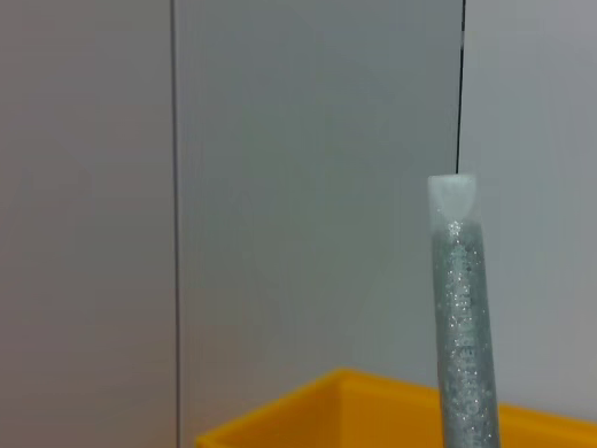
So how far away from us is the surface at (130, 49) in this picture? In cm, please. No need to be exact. 37cm.
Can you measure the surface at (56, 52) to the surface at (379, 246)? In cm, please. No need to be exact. 34cm.
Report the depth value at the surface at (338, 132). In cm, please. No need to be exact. 54cm.
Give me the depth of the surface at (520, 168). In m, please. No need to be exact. 0.70m.
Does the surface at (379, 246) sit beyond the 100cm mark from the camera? No.
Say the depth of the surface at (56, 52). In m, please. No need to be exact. 0.33m.
